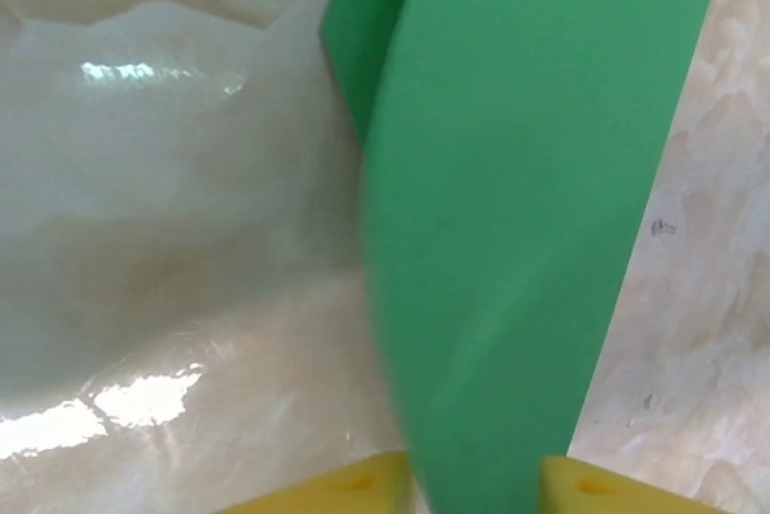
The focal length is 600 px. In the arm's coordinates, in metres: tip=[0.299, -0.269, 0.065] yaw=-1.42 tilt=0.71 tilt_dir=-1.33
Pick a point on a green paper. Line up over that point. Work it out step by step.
Green paper: pixel (534, 65)
Going straight down, the gripper lands at: (326, 355)
Error right in the image ~ 0.050 m
Error up in the image ~ 0.058 m
Image right, in the arm's axes = (cos(yaw), sin(yaw)) = (cos(-1.42), sin(-1.42)) = (0.150, -0.989)
Image up, in the arm's axes = (-sin(yaw), cos(yaw)) = (0.989, 0.150)
Move = error right * image right + error up * image up = 0.050 * (0.150, -0.989) + 0.058 * (0.989, 0.150) = (0.065, -0.041) m
Goal = tip + move = (0.299, -0.269) + (0.065, -0.041) = (0.364, -0.310) m
Length of the move = sqrt(0.065**2 + (-0.041)**2) = 0.077 m
Lined up already (within 0.02 m)? 0.077 >= 0.02, so no
